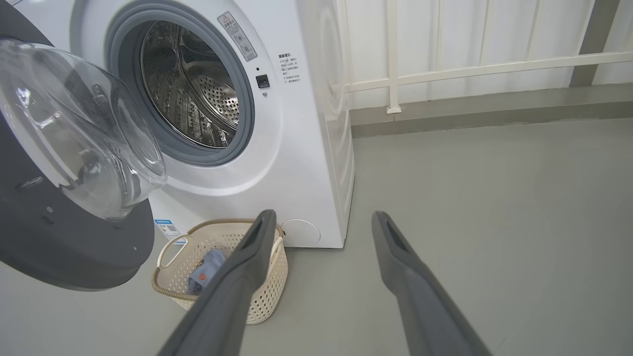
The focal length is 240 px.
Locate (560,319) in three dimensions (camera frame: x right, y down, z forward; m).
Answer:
(0.431, 0.252, 0.404)

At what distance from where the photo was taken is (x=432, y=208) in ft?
2.306

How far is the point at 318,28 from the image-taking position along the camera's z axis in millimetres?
446

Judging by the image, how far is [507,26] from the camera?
936 mm

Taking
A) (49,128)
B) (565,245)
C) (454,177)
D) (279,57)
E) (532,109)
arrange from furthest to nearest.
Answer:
(532,109) > (454,177) > (565,245) > (279,57) > (49,128)

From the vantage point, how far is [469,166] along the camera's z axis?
838 millimetres

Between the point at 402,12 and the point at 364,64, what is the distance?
0.248 meters

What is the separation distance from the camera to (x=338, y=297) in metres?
0.533

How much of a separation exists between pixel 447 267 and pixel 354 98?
944mm

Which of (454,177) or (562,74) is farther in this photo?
(562,74)

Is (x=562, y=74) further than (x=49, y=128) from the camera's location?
Yes

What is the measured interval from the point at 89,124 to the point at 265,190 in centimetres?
32.6

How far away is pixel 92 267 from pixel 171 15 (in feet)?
1.301

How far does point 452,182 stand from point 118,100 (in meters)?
0.861

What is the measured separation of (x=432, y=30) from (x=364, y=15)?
290mm

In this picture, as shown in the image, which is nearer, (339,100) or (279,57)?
(279,57)

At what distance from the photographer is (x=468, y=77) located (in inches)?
44.70

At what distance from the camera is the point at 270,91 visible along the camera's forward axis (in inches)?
17.55

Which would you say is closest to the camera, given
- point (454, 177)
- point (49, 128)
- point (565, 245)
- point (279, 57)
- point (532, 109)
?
point (49, 128)

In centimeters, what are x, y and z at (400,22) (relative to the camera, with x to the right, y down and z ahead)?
(36.4, -64.5, 102.2)

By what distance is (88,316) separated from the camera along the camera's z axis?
62.1 centimetres

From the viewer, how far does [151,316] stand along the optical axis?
1.927ft

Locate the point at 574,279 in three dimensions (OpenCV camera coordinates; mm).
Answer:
(511, 203, 454)
